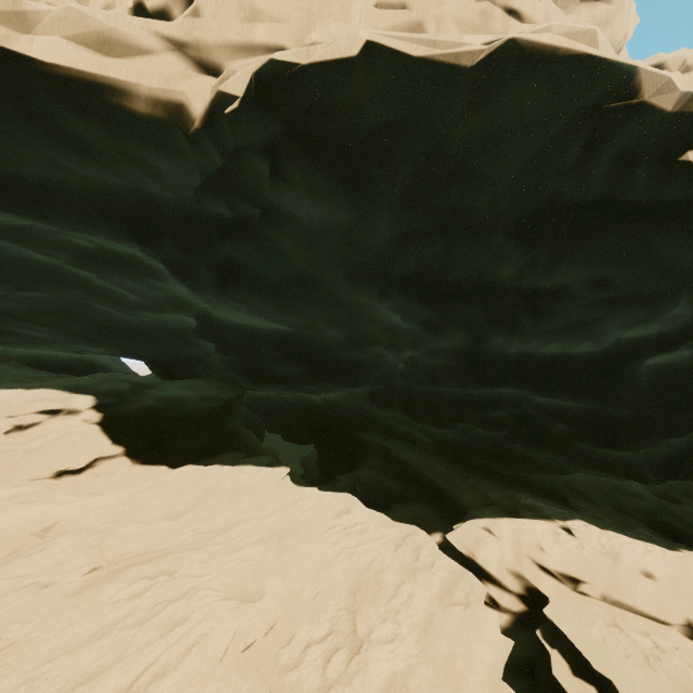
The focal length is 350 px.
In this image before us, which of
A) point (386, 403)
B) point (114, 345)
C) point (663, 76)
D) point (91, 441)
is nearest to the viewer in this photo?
point (663, 76)

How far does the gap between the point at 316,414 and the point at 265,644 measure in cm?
1314

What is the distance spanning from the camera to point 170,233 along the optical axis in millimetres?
7355

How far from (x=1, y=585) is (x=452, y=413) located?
9.90 meters

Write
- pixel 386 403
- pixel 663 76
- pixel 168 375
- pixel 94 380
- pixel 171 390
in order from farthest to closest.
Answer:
pixel 168 375, pixel 386 403, pixel 171 390, pixel 94 380, pixel 663 76

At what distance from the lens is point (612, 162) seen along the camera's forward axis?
510 cm

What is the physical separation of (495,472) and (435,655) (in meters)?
11.5

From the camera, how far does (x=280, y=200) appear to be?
6.17 m

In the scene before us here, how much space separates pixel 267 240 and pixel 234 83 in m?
2.52

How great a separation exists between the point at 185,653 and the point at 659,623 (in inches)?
318

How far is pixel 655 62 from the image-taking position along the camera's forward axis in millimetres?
9383

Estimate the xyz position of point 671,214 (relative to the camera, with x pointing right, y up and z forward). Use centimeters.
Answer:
(488, 197, 520)

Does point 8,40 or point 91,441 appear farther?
point 91,441

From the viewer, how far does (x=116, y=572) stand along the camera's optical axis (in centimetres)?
359

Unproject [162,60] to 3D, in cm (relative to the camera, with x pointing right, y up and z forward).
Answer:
(-303, 472, 571)

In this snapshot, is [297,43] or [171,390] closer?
[297,43]

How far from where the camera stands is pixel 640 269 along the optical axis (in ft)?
19.5

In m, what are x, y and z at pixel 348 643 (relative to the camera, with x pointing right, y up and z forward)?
(0.01, -2.52, 2.94)

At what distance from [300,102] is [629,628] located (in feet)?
31.2

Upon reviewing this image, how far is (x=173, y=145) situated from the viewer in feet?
19.7

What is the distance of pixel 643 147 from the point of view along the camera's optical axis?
493cm

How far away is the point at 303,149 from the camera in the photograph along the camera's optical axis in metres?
5.14

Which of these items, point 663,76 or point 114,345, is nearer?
point 663,76
